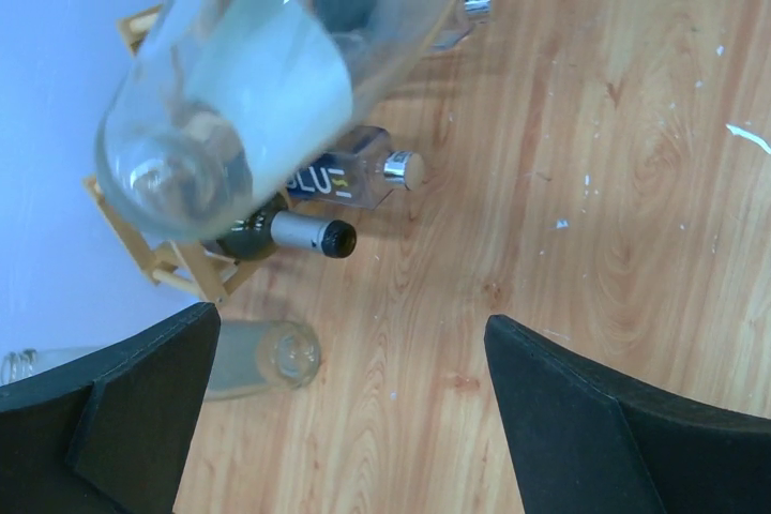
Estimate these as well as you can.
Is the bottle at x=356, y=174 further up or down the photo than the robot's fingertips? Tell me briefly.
The bottle at x=356, y=174 is further up in the photo.
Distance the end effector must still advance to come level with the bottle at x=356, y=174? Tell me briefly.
Something like 247 mm.
